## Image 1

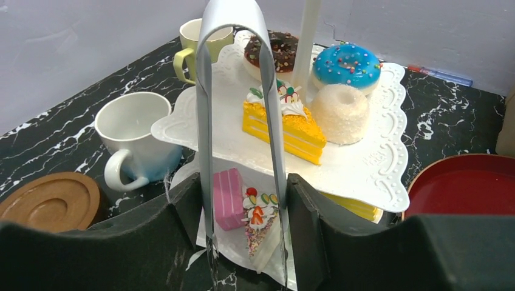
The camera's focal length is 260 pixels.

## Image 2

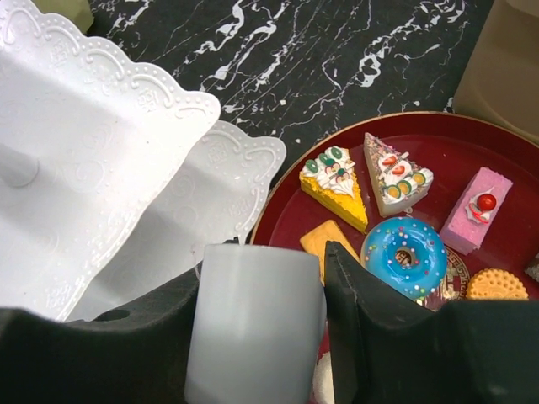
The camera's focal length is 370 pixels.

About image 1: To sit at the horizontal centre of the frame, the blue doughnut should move left.
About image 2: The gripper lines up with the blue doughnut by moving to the right.
